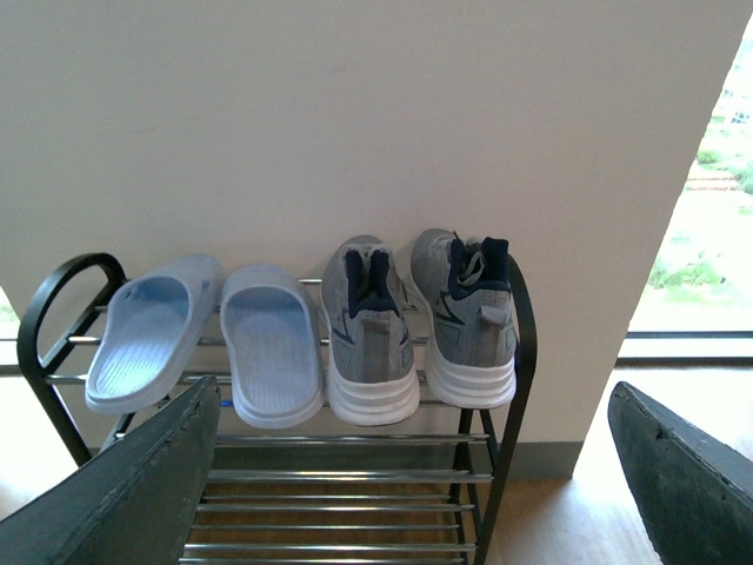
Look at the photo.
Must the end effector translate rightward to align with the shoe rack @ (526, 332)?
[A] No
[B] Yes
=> B
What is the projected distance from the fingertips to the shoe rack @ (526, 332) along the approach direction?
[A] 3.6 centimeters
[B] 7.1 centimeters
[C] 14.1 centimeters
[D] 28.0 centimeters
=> D
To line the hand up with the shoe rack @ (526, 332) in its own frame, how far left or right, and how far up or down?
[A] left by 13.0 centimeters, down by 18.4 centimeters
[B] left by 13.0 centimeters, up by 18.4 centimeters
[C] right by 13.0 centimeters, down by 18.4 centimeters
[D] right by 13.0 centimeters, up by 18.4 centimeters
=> C
